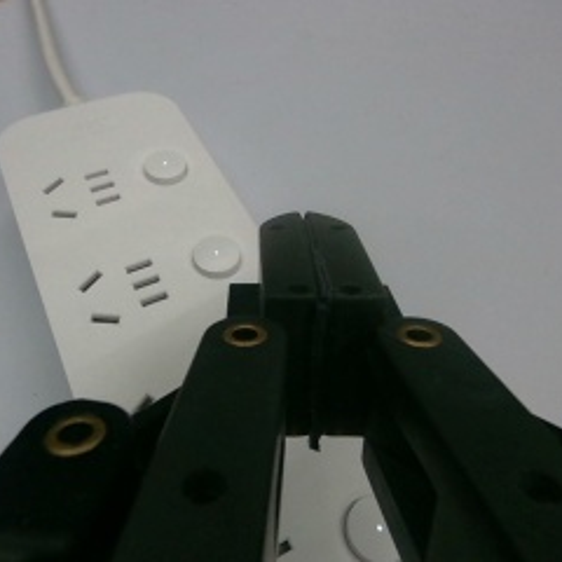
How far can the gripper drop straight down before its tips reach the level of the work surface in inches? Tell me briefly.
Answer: The tips are 2.7 inches up.
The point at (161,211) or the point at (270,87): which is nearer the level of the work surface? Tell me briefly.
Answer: The point at (270,87) is lower.
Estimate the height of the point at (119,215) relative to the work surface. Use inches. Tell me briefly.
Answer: Its height is 1.2 inches.
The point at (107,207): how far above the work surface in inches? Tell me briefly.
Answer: Its height is 1.2 inches.
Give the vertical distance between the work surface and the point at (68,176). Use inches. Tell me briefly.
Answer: It's 1.2 inches up.
